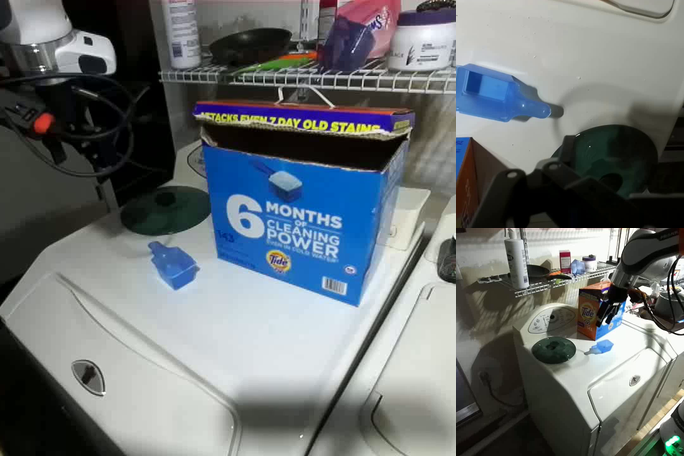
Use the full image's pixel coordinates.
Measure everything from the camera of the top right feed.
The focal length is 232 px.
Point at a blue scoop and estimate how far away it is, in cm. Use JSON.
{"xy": [498, 105], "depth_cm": 33.2}
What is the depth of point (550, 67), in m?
0.342
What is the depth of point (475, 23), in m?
0.296
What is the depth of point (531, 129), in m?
0.387
